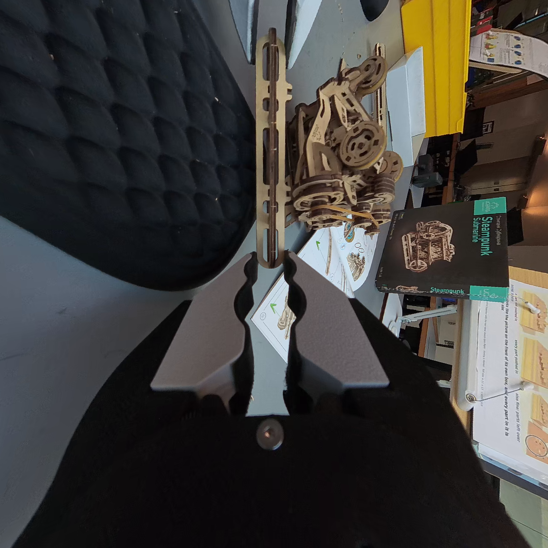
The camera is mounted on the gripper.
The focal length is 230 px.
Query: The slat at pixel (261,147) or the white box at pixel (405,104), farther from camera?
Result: white box
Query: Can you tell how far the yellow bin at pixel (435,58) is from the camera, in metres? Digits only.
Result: 0.475
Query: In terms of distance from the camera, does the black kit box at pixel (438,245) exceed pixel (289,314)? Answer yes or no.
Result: Yes.
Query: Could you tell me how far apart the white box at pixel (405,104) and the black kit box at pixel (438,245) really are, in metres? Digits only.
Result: 0.254
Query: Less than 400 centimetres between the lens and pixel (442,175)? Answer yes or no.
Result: Yes.
